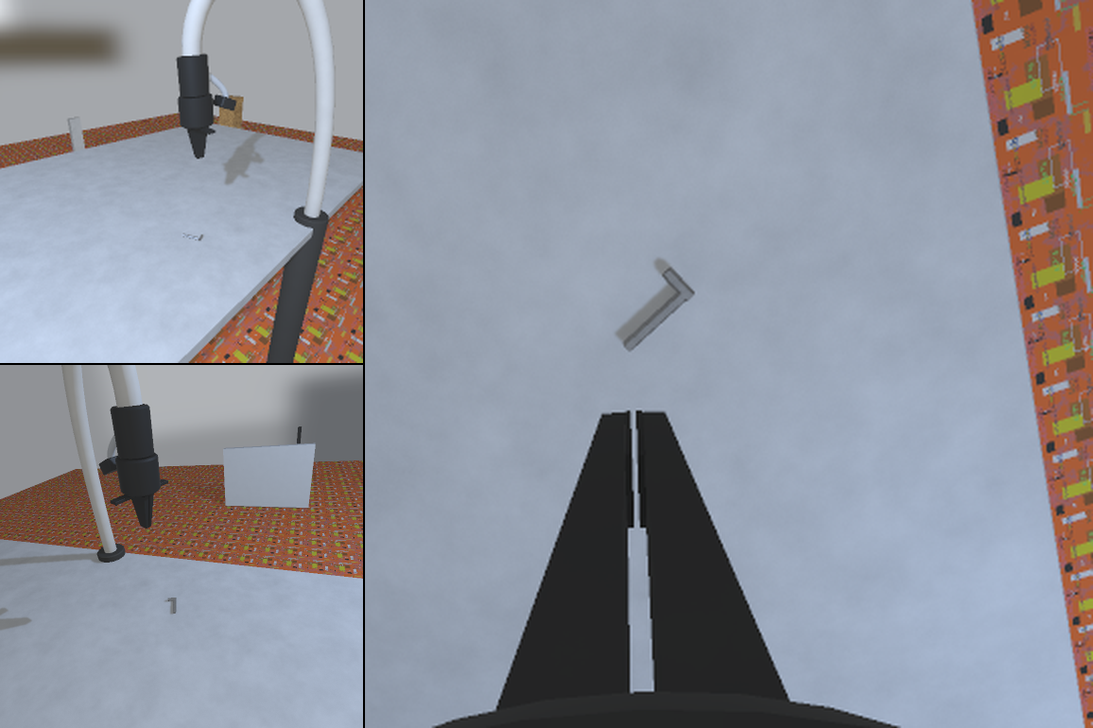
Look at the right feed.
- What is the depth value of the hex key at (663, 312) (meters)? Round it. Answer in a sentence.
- From where the picture was taken, the hex key at (663, 312) is about 0.32 m away.
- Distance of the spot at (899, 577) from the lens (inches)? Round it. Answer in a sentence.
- From the lens, the spot at (899, 577) is about 17 in away.
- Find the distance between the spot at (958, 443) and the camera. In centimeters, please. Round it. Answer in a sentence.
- The z-distance from the camera to the spot at (958, 443) is 39 cm.
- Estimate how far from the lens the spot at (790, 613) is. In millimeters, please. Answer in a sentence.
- From where the picture was taken, the spot at (790, 613) is about 418 mm away.
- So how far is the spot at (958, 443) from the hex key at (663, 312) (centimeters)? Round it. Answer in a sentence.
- The hex key at (663, 312) lies at a distance from the spot at (958, 443) of about 21 cm.
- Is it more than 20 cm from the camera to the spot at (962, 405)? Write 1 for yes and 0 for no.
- 1
